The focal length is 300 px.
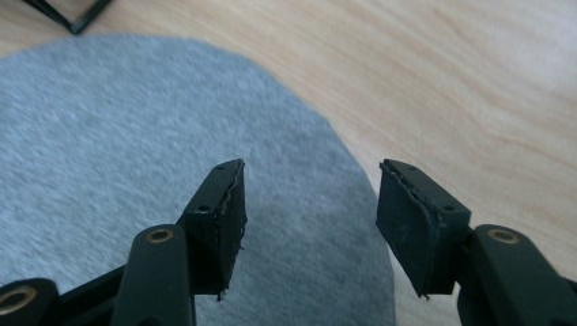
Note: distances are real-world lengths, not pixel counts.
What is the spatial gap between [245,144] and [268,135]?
1.1 centimetres

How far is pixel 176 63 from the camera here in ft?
0.45

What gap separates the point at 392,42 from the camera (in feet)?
0.47

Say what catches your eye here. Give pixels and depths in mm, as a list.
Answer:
- hat (123, 169): 125 mm

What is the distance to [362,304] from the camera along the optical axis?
0.11 meters

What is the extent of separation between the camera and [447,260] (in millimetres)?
70

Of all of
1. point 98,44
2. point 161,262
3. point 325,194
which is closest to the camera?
point 161,262

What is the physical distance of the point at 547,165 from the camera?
0.418 feet

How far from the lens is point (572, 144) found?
0.13 meters

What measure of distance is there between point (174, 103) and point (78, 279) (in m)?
0.08

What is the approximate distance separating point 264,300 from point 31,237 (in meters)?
0.10

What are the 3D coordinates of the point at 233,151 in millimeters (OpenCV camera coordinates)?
(-23, -5, 125)

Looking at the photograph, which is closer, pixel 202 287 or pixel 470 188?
pixel 202 287

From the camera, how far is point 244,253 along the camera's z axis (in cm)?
11.5

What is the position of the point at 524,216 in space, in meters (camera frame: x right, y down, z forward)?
(0.099, 0.023, 0.122)

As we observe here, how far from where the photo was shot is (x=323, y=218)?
11.6cm

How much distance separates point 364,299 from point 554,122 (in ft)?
0.38

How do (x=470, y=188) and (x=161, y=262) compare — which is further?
(x=470, y=188)
